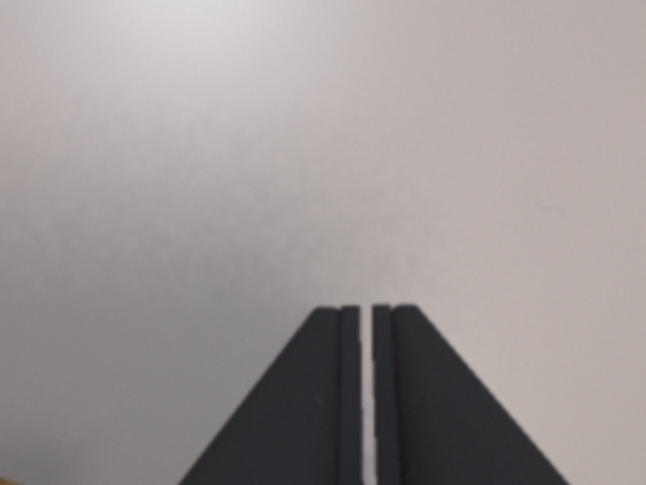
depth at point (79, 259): 12.4 cm
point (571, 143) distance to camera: 13.2 cm
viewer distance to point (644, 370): 12.8 cm
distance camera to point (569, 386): 12.6 cm
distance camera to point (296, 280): 12.5 cm
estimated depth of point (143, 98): 12.8 cm
